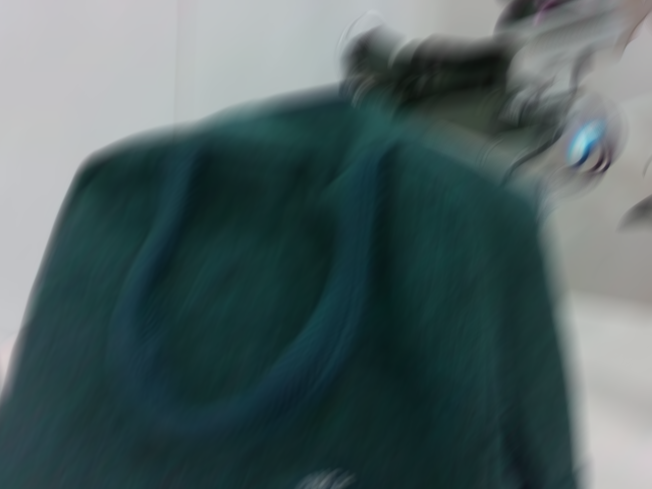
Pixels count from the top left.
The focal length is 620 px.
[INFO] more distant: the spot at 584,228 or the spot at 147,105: the spot at 584,228
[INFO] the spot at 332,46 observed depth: 0.978 meters
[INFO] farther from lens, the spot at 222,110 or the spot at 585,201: the spot at 585,201
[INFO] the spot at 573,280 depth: 1.603 meters
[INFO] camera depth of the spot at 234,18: 0.711 meters
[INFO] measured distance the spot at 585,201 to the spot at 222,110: 1.147 meters
